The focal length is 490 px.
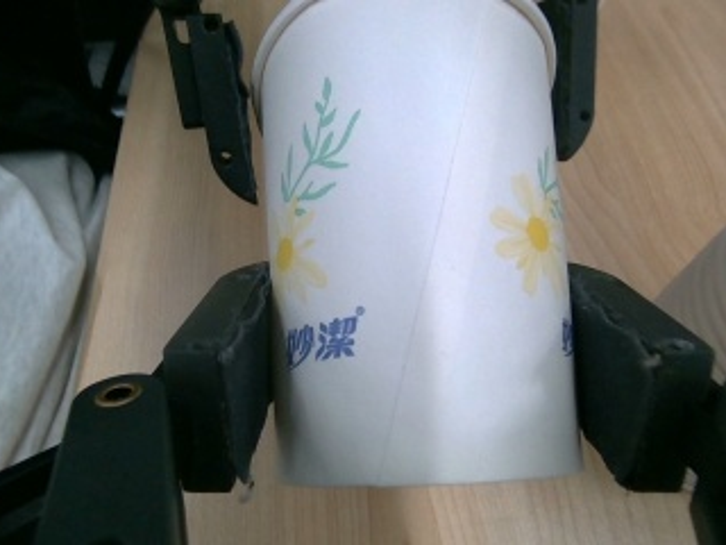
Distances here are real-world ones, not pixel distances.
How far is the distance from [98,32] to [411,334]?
1.169 feet

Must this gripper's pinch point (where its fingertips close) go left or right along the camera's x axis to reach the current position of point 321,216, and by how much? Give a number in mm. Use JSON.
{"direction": "left", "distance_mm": 18}

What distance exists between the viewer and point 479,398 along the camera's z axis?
7.3 cm

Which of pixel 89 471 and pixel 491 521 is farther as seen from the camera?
pixel 491 521

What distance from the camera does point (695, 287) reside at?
144 mm

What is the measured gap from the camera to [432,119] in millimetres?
78

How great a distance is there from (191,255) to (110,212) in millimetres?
57

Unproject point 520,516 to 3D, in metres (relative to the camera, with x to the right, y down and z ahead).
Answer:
(0.057, 0.088, 0.175)

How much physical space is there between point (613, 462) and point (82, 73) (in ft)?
1.142

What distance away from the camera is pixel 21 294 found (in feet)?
0.704

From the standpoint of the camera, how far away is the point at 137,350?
0.712 ft

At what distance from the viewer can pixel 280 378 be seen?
0.281ft

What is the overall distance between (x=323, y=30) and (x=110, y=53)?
319mm

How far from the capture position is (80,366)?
21.7 cm

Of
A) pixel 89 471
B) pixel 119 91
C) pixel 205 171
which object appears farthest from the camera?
pixel 119 91

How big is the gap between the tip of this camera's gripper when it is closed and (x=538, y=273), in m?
0.038

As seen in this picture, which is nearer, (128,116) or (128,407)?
(128,407)

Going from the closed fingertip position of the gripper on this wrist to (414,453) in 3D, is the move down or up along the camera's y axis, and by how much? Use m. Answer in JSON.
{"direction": "down", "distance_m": 0.020}

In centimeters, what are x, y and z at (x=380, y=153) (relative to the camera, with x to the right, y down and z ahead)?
(0.3, -1.9, 7.8)

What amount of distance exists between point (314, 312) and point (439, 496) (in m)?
0.131

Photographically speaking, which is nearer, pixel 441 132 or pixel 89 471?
pixel 89 471

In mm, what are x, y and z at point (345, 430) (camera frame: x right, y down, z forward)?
(-3, 24, 75)

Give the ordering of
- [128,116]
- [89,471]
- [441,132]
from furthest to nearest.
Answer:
1. [128,116]
2. [441,132]
3. [89,471]

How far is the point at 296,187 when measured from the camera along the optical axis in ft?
0.277

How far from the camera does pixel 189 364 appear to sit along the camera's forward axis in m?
0.067

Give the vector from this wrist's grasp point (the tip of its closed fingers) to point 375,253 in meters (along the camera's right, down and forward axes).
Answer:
(-0.009, -0.009, -0.036)

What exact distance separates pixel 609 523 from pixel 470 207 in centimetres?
15.5
